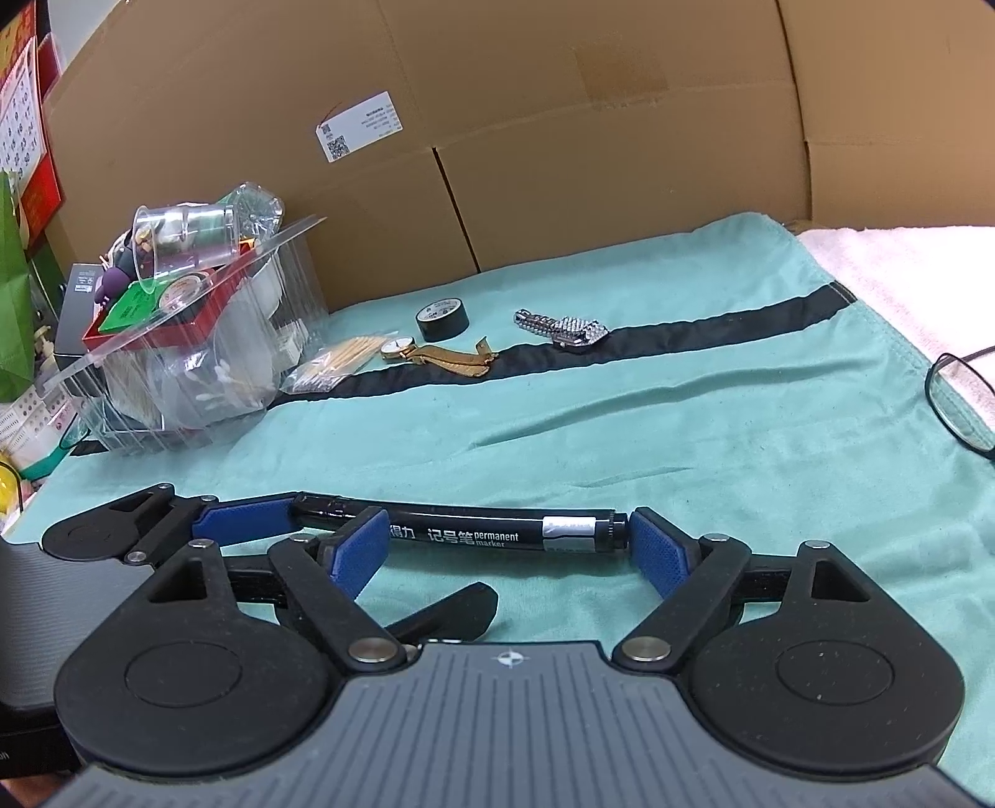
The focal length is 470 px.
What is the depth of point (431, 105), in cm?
33.5
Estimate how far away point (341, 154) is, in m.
0.364
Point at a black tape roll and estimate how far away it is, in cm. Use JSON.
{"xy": [443, 318], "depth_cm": 34.2}
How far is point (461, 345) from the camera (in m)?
0.331
